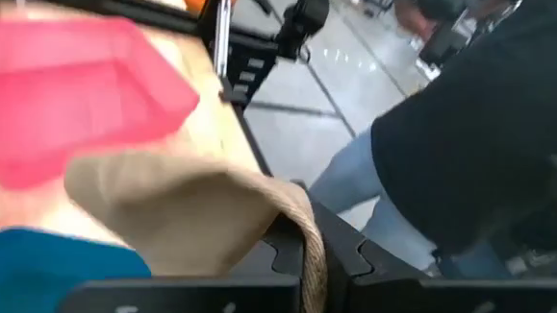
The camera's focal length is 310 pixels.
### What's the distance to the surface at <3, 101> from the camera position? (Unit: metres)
0.372 m

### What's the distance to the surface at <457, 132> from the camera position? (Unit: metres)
0.622 m

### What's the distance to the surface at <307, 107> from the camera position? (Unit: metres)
2.633 m

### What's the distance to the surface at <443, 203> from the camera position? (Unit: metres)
0.681 m

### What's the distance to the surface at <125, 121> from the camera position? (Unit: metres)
0.450 m

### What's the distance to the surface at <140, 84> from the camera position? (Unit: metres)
0.508 m

